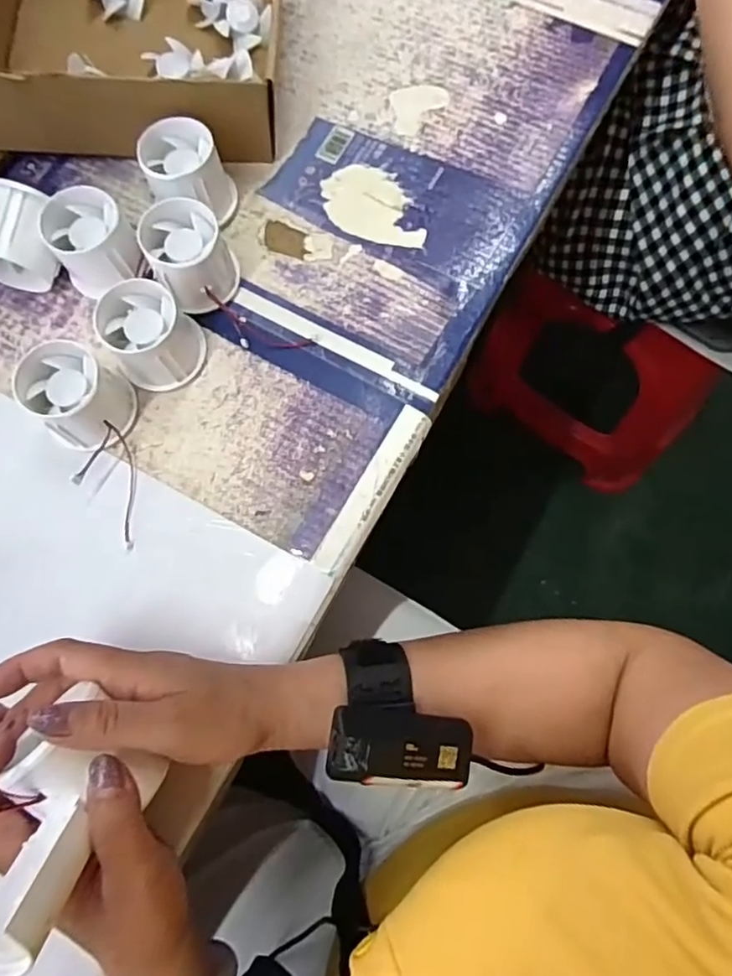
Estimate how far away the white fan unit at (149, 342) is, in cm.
39.0
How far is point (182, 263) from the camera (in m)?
0.378
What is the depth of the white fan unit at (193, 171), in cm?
41.9
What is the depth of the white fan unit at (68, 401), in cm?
37.7
